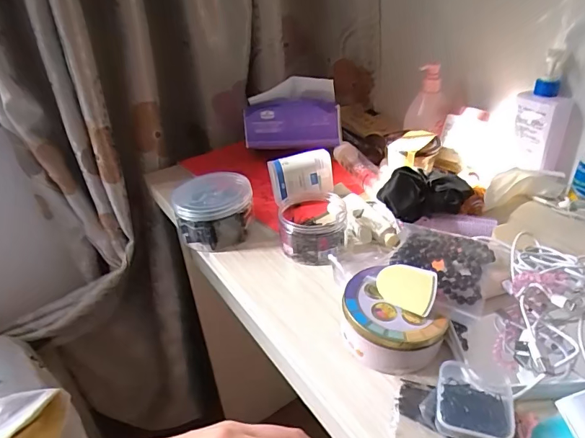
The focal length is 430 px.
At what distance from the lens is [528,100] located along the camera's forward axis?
57.3 cm

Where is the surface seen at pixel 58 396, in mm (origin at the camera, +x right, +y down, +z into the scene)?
(-339, 259, 652)

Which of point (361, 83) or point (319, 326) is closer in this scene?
point (319, 326)

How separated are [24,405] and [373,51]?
779 mm

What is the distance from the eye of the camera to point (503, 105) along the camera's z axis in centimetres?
61.8

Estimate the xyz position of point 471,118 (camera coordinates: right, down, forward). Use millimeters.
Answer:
(270, -152, 629)

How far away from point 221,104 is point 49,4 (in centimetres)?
27.3

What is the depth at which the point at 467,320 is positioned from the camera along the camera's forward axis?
363 millimetres

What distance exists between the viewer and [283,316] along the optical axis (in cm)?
44.6

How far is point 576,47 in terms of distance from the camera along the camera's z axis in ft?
1.751

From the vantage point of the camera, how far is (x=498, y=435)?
0.961ft

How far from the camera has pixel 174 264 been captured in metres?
0.810

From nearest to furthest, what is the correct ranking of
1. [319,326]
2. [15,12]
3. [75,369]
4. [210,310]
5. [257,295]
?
[319,326] < [257,295] < [15,12] < [210,310] < [75,369]

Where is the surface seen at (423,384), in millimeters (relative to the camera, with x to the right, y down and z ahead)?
(112, 142, 360)

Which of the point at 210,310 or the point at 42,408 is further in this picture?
the point at 210,310

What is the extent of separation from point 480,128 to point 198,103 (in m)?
0.601

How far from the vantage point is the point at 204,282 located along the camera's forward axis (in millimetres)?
791

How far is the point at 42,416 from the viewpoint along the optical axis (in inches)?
25.16

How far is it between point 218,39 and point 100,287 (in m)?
0.462

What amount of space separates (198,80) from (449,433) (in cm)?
77.3

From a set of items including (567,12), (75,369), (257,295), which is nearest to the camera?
(257,295)

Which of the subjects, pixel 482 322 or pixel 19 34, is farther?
pixel 19 34

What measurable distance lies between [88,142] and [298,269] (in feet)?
1.253
